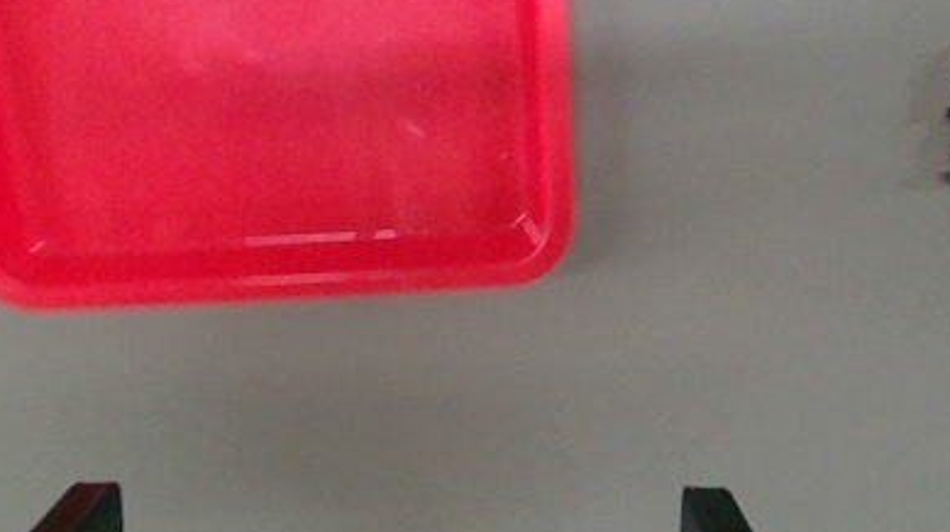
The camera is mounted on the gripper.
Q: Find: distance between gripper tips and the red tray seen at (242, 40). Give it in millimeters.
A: approximately 384 millimeters
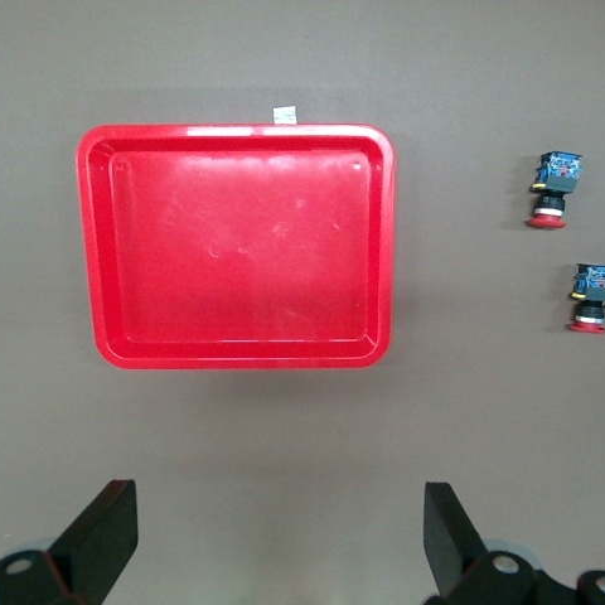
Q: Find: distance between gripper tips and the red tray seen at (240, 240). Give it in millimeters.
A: approximately 418 millimeters
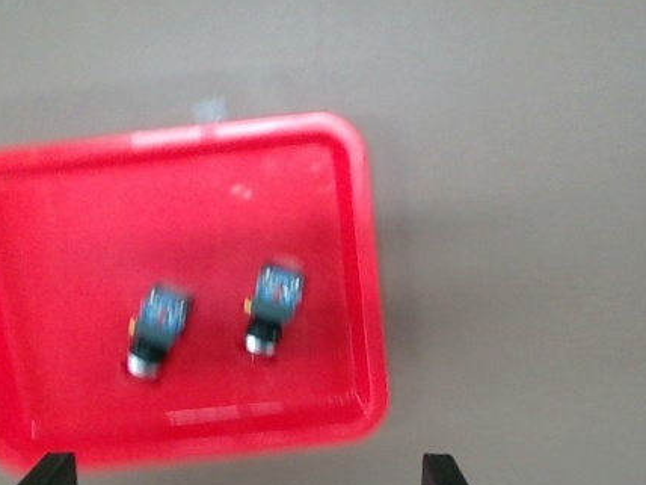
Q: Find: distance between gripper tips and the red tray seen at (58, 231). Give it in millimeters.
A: approximately 363 millimeters
